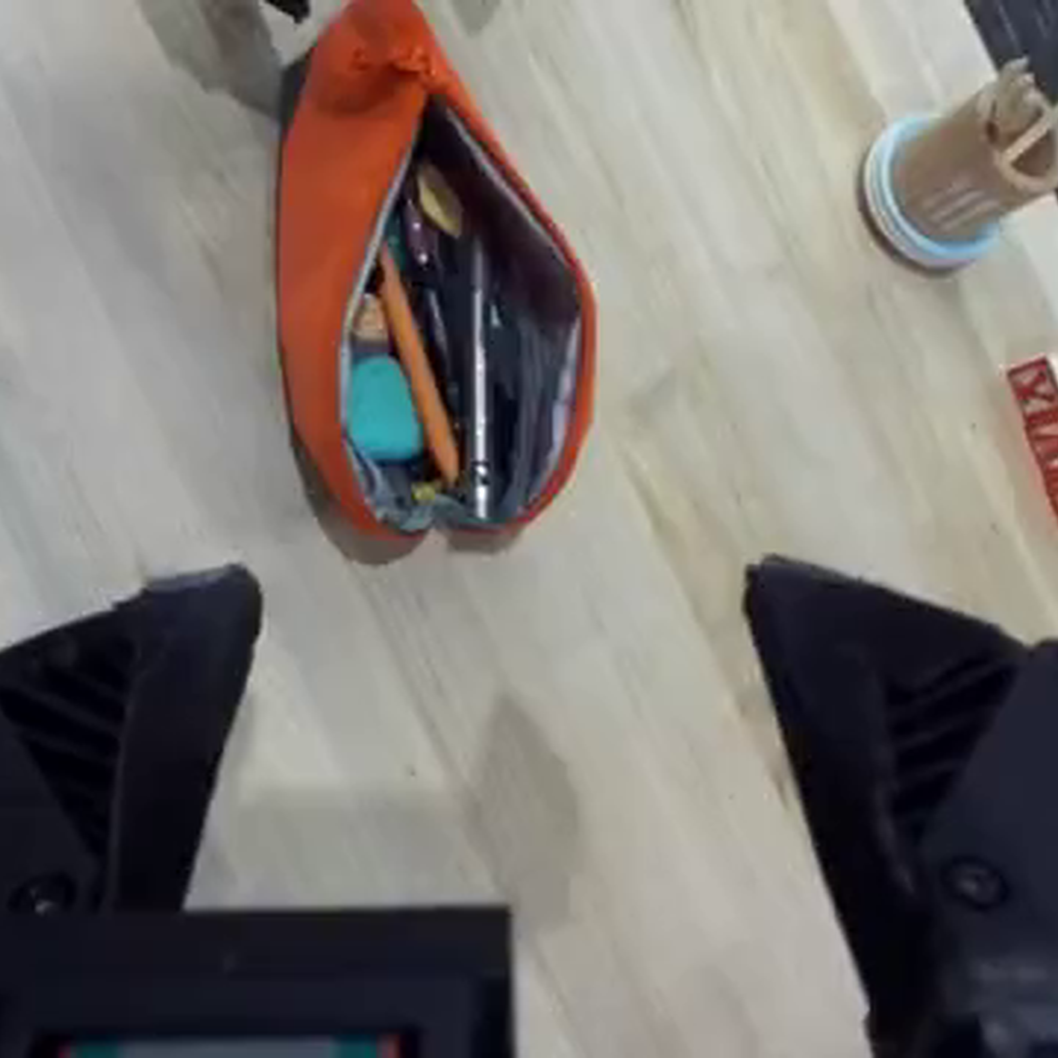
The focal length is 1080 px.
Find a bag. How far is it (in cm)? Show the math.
Pixel: (433, 280)
Opposite edges: (277, 267), (577, 267)
Size in pixels = 577 - 277 = 300 px
True size ~ 11.8 cm
Depth = focal length * true size / size in pixels = 1080 * 11.8 / 300 = 42.5 cm
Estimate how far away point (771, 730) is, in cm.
50.0
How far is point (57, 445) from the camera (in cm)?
42.7
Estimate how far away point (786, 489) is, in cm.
52.2
